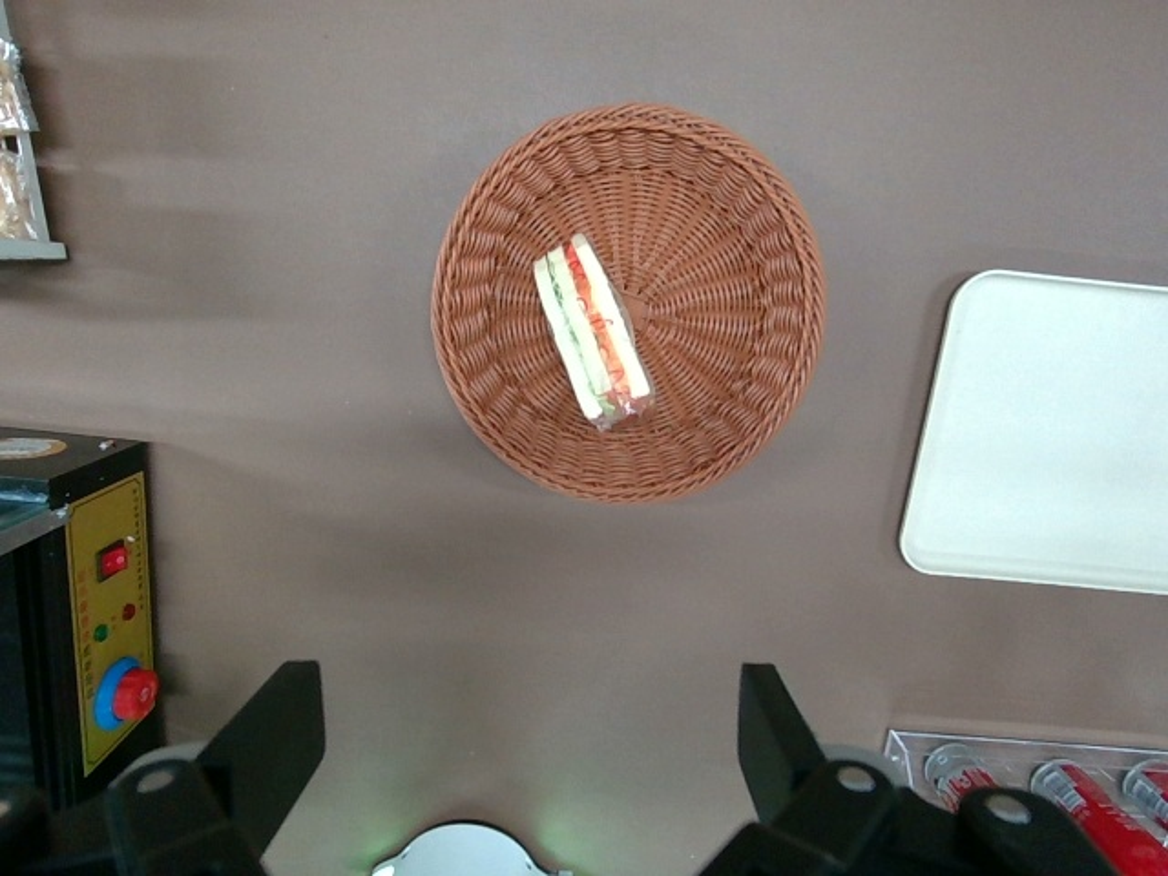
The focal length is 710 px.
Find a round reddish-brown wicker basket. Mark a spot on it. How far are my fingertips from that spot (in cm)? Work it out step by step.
Where the fingertips would meet: pixel (536, 674), depth ≈ 16.3 cm
Round reddish-brown wicker basket: pixel (730, 274), depth ≈ 56.1 cm
Ahead = object depth − fingertip depth = 56.1 − 16.3 = 39.8 cm
Right of the fingertips ≈ 12.5 cm
Down from the fingertips ≈ -18.9 cm
Distance = √(ahead² + right² + down²) = √(39.8² + 12.5² + (-18.9)²) = 45.8 cm
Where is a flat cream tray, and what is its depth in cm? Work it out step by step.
Location: (1050, 440)
Edge pixels: (1031, 583), (1057, 276)
Size in the image = √((1057 − 1031)² + (583 − 276)²) = 308 px
Real size ≈ 27.1 cm
Depth = focal length × real size / size in the image = 710 × 27.1 / 308 = 62.5 cm
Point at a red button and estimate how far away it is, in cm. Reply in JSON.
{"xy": [114, 561], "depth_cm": 56.9}
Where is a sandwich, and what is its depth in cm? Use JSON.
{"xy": [588, 333], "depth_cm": 49.2}
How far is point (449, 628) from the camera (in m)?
0.65
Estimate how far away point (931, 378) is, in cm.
59.7
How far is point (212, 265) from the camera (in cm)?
57.3
